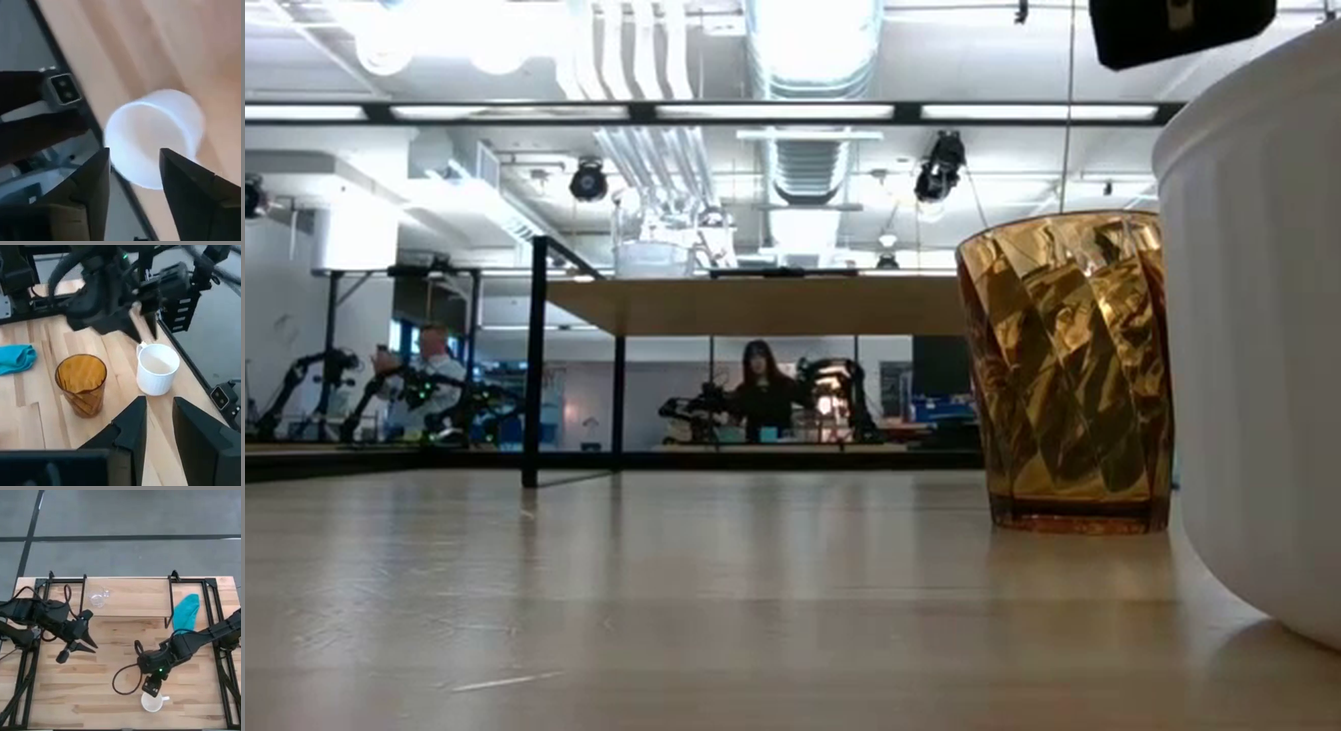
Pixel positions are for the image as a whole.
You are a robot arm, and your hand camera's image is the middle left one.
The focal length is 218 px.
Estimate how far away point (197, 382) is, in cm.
53.6
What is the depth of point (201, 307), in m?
2.155
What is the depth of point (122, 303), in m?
0.276
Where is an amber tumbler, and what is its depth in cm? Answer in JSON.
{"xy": [82, 383], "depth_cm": 46.0}
